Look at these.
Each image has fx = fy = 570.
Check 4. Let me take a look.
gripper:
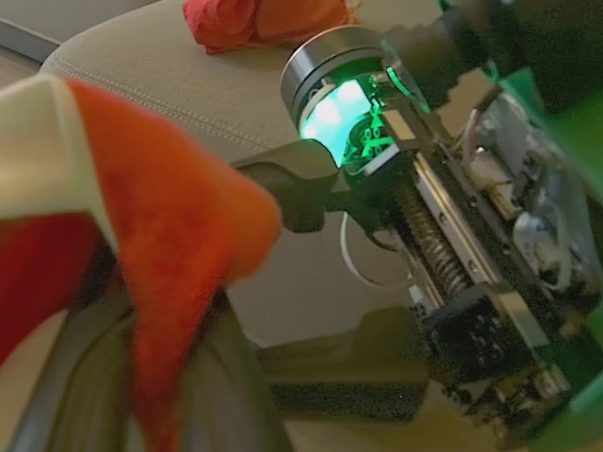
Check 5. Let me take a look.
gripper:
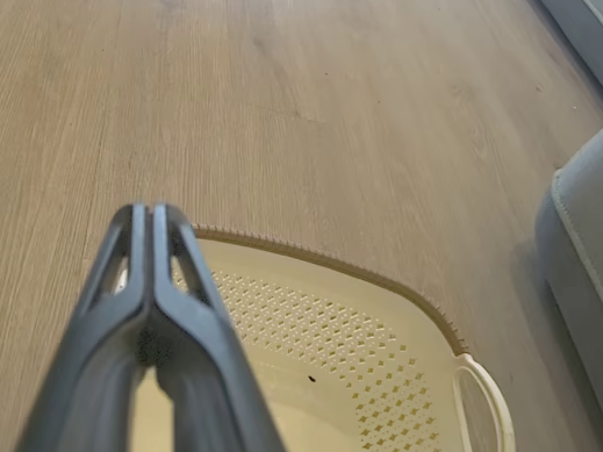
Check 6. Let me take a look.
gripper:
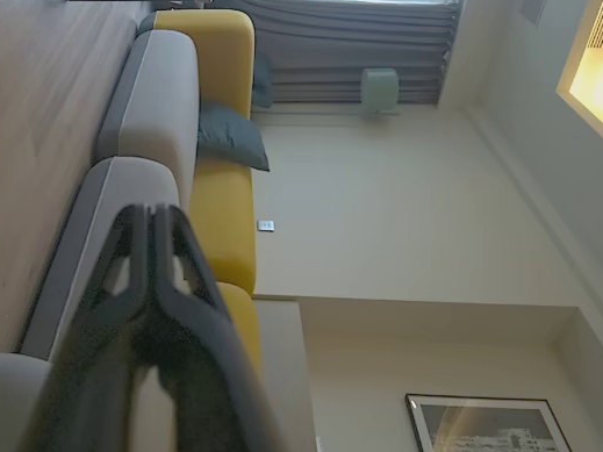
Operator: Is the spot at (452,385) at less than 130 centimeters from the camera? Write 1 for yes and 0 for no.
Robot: 0
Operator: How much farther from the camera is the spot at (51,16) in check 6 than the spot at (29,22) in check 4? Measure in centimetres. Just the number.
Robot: 35.9
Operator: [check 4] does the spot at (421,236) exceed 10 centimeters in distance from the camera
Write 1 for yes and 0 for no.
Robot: 1
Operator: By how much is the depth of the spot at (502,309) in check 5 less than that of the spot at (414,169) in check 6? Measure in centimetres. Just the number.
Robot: 289.3
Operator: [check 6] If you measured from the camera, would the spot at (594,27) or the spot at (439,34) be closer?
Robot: spot at (594,27)
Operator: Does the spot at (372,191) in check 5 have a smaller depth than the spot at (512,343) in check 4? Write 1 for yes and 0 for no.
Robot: 0
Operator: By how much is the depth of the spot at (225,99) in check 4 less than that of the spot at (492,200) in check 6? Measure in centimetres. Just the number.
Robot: 298.6
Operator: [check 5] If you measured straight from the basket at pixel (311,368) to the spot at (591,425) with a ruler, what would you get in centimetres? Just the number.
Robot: 36.4
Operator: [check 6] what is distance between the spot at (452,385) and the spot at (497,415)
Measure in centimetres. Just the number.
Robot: 20.8
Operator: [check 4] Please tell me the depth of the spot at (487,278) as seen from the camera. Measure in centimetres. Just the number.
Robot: 17.6
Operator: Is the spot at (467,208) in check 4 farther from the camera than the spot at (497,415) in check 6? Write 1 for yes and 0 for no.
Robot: 0
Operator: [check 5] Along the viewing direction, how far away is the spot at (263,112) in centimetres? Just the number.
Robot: 85.1
